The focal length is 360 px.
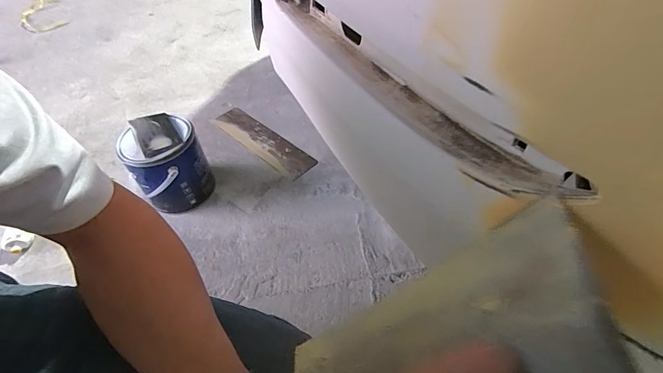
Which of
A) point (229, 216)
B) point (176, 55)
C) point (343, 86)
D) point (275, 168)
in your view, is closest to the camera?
point (343, 86)

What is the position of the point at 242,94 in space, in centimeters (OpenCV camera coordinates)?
(-26.7, -27.8, 107.5)

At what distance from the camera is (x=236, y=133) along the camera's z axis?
0.953 meters

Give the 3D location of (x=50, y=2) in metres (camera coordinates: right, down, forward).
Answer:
(-1.221, -0.797, 1.548)

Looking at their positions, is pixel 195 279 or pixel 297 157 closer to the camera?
pixel 195 279

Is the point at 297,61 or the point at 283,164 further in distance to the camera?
the point at 283,164

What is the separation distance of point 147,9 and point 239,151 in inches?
39.34

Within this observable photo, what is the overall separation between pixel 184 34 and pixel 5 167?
125.9 centimetres

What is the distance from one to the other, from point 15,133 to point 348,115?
9.12 inches

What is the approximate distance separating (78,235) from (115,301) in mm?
66

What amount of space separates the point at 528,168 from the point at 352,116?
0.106 m

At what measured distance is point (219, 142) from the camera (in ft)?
3.051

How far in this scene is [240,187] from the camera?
0.834 m

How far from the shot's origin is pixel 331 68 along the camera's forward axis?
0.740 ft

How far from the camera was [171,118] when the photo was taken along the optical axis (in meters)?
0.744

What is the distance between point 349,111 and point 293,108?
2.679ft

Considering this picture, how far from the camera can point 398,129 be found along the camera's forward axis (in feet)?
0.591

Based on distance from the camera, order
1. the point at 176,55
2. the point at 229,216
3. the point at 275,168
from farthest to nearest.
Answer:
the point at 176,55
the point at 275,168
the point at 229,216

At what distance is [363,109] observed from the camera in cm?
20.3

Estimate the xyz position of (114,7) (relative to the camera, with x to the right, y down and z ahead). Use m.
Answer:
(-0.932, -0.769, 1.530)

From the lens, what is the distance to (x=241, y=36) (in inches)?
49.81

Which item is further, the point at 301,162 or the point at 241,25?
the point at 241,25

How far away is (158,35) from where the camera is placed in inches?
53.47
